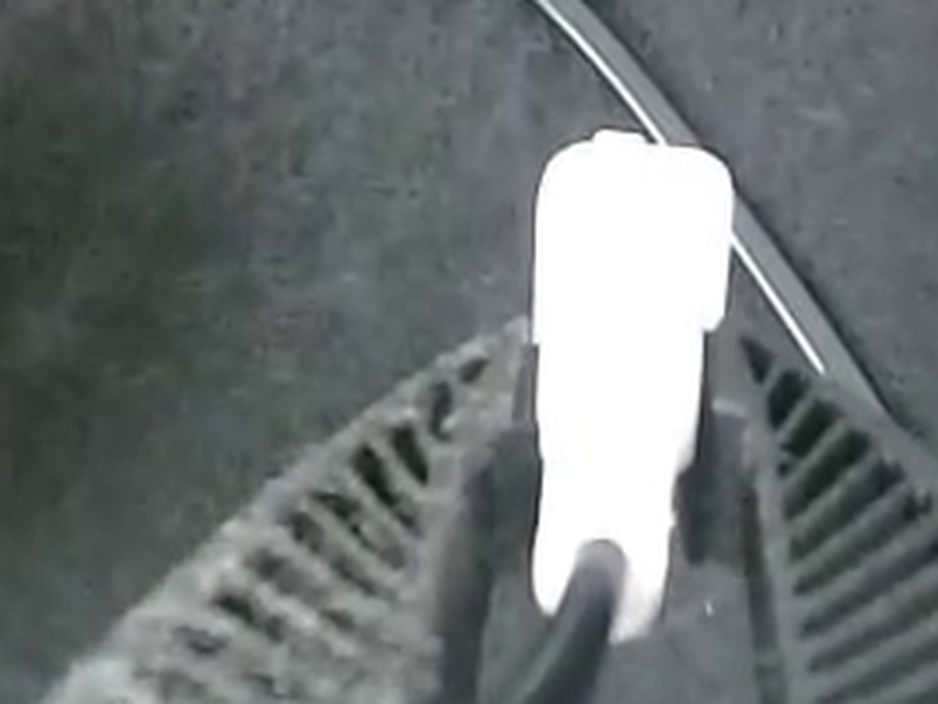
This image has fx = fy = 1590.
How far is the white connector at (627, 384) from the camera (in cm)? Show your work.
Real span ≈ 1.3 cm
Endpoints: (538, 379), (703, 390)
Span in the image = √((703 − 538)² + (390 − 379)²) = 165 px
Distance from the camera = focal length × real span / span in the image = 1590 × 1.3 / 165 = 12.5 cm
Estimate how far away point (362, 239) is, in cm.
19.2
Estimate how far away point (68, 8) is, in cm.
20.0
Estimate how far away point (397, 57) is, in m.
0.194
